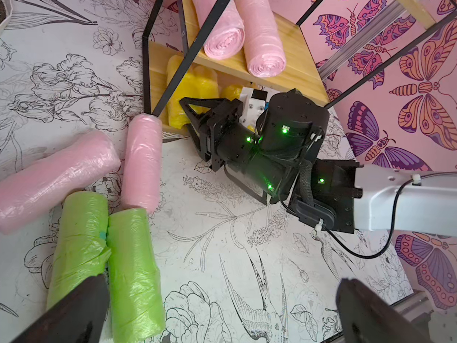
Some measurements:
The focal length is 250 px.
[request] Counting pixel columns from the left edge, does the green roll at x=134, y=273 sit in a lower-numbered column than the pink roll at x=29, y=192?
[reply] no
[request] If the pink roll at x=29, y=192 stays put and the green roll at x=134, y=273 is nudged so they touch, which way is the green roll at x=134, y=273 nudged, right or left, as the camera sees it?
[reply] left
